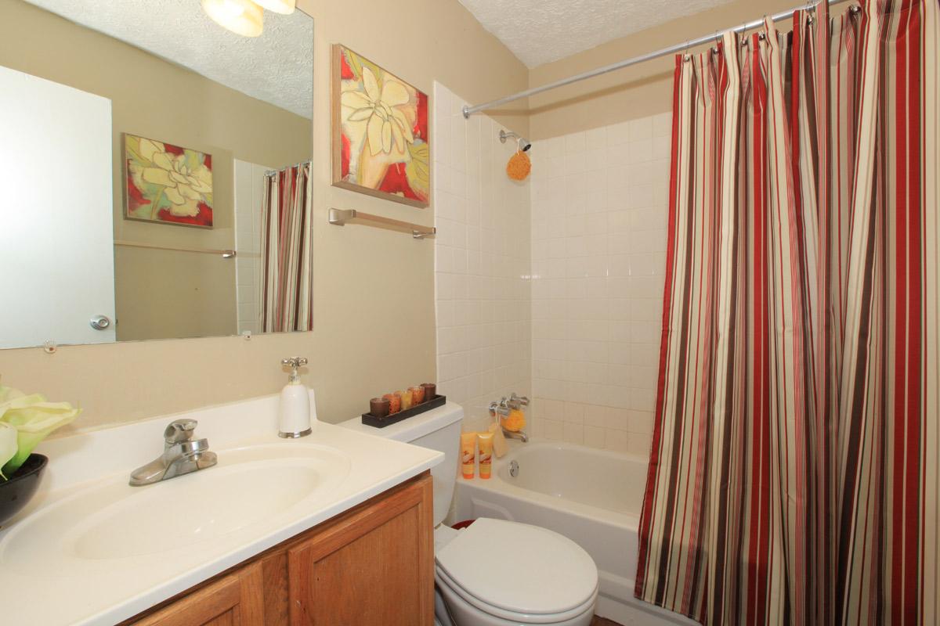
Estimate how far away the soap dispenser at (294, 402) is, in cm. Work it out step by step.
Edges: (294, 356), (294, 438)
Real span ~ 20.6 cm
Apparent span = 438 - 356 = 82 px
Focal length ~ 430 px
Distance = focal length * real span / apparent span = 430 * 20.6 / 82 = 108.0 cm
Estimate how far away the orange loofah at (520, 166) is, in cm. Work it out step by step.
Edges: (519, 150), (519, 182)
Real span ~ 16.1 cm
Apparent span = 182 - 150 = 32 px
Distance = focal length * real span / apparent span = 430 * 16.1 / 32 = 216.3 cm
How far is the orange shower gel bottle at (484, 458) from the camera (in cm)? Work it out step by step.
Edges: (485, 431), (485, 479)
Real span ~ 21.0 cm
Apparent span = 479 - 431 = 48 px
Distance = focal length * real span / apparent span = 430 * 21.0 / 48 = 188.1 cm
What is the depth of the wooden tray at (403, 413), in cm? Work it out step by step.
Edges: (362, 423), (446, 402)
Real span ~ 27.2 cm
Apparent span = sqrt((446 - 362)**2 + (423 - 402)**2) = 87 px
Distance = focal length * real span / apparent span = 430 * 27.2 / 87 = 134.4 cm
